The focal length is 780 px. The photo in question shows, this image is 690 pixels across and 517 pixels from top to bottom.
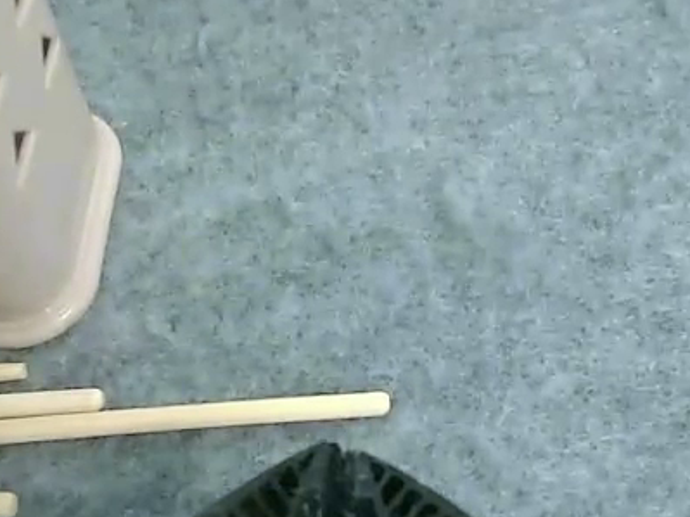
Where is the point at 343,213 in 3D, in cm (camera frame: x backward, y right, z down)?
(-21.1, 0.0, -1.2)

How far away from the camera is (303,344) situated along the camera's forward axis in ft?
0.622

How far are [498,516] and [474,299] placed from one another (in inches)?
2.16

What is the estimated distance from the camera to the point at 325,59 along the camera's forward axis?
241 millimetres

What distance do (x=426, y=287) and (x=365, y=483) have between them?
87 mm

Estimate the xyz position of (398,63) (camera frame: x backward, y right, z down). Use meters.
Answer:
(-0.241, 0.016, -0.059)

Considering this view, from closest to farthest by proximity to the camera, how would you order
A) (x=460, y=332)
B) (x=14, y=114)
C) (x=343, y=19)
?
(x=14, y=114), (x=460, y=332), (x=343, y=19)

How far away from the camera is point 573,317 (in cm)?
19.4

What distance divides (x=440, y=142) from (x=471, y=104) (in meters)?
0.018

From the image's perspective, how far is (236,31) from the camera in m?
0.248

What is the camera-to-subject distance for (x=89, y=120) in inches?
8.08

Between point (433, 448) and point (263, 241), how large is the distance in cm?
7.0

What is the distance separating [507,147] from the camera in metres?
0.224

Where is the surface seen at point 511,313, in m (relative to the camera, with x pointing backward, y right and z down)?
(-0.194, 0.042, 0.014)

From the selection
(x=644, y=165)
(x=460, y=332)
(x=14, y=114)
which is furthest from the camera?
(x=644, y=165)

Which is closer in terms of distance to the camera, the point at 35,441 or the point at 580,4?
the point at 35,441

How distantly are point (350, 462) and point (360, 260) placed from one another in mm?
83

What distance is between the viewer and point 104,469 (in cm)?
17.3

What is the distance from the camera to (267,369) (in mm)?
186

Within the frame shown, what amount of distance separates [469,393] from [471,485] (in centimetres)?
2.2

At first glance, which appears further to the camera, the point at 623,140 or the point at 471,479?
the point at 623,140

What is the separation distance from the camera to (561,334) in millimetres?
191

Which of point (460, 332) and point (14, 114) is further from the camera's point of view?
point (460, 332)
